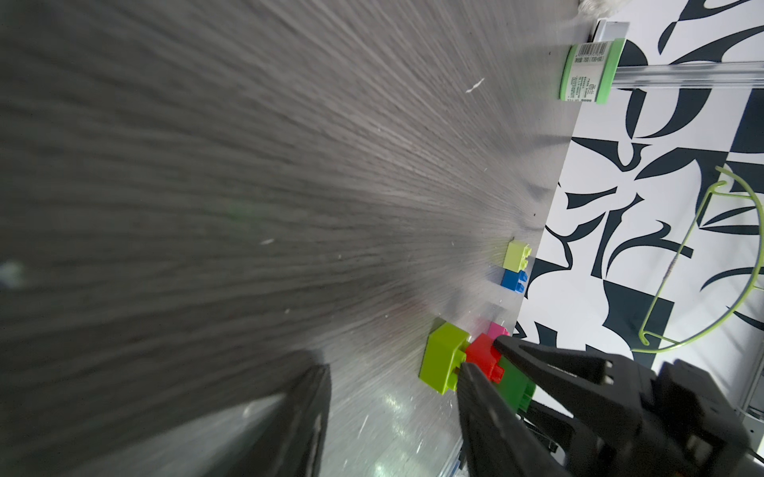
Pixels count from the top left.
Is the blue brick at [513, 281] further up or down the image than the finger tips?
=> Up.
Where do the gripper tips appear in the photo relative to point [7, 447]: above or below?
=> Above.
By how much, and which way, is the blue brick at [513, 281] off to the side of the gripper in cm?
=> 16.6 cm right.
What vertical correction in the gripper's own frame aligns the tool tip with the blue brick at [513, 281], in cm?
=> 13.0 cm down.
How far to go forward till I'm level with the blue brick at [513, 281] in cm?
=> Roughly 22.5 cm.
